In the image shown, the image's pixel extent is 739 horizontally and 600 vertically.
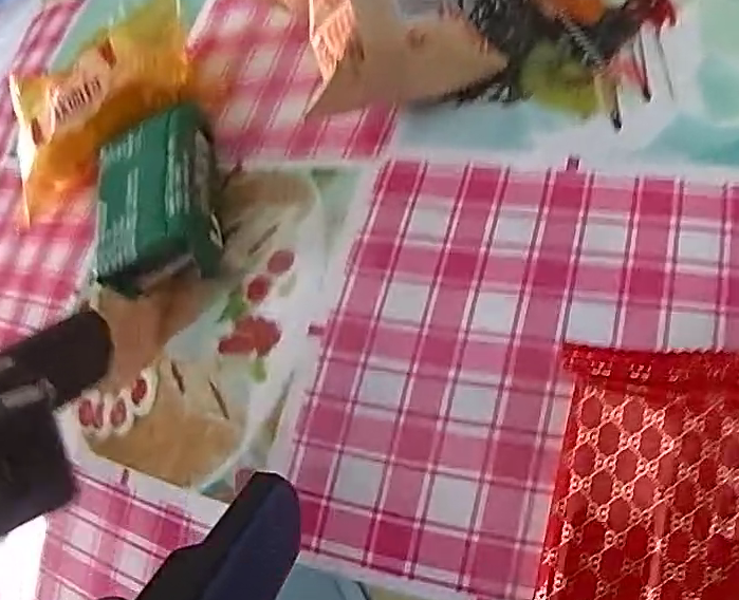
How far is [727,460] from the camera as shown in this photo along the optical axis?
12.3cm

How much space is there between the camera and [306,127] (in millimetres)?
231

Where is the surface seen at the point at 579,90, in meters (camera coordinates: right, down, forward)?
(0.065, -0.068, 0.193)

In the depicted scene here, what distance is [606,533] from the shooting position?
12.9 centimetres

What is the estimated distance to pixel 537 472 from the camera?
0.492 feet

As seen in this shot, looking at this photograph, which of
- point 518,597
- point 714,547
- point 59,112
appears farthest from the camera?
point 59,112

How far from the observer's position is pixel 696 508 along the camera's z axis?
12.2cm

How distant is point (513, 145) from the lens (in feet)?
0.634

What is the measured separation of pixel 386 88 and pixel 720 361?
0.128 metres

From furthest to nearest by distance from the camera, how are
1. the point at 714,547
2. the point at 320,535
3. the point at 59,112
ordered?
the point at 59,112
the point at 320,535
the point at 714,547

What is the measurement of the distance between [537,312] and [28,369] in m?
0.129

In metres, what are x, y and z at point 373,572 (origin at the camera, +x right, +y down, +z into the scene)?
(-0.001, 0.069, 0.156)

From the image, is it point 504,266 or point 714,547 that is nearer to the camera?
point 714,547

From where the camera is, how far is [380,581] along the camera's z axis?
0.154 metres

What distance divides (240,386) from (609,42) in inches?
6.41

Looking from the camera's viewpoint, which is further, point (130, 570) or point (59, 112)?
point (59, 112)

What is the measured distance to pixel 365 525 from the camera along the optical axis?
162mm

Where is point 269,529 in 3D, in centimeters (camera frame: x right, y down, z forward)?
(-1.8, 3.8, 10.3)

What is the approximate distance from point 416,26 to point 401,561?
15.3 cm

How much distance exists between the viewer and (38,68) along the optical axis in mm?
344

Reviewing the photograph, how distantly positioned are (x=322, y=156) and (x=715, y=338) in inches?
5.52

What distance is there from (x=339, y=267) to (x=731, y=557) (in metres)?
0.135

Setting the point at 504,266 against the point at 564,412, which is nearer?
the point at 564,412
